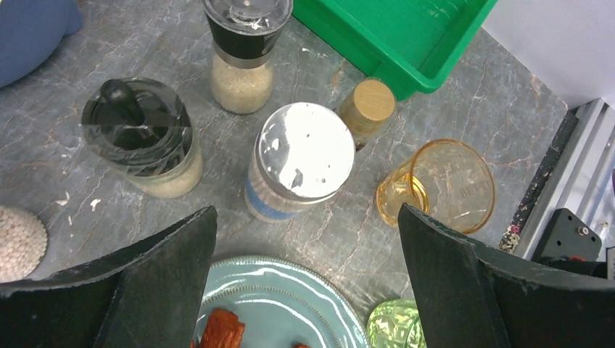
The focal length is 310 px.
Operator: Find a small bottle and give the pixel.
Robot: (368, 101)
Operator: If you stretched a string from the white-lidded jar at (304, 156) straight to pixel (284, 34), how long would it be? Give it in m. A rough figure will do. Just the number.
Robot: 0.25
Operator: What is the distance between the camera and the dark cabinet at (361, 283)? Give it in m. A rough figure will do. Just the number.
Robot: not in this picture
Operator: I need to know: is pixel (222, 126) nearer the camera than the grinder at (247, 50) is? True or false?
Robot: false
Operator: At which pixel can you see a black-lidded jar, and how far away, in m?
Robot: (141, 134), 0.19 metres
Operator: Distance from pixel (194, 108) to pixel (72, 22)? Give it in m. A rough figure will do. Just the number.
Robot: 0.13
